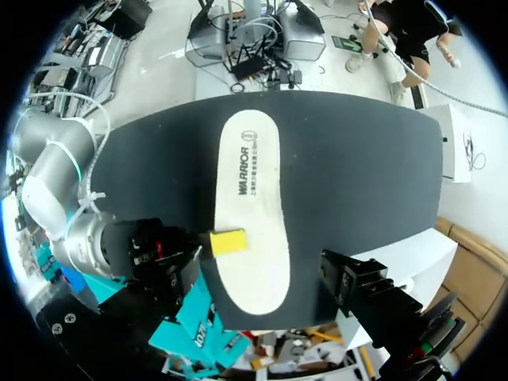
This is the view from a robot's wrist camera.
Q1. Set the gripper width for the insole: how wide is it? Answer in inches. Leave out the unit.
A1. 2.9

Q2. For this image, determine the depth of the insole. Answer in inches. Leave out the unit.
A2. 7.0

